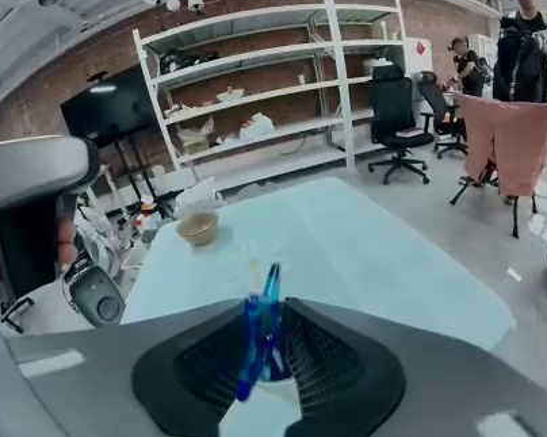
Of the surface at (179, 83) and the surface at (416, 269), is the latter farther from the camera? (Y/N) N.
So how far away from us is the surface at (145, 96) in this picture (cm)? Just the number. 172
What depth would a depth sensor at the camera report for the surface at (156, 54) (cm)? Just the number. 170
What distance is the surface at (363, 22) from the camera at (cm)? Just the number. 193
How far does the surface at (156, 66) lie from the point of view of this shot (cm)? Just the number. 177
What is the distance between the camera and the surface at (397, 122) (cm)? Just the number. 178
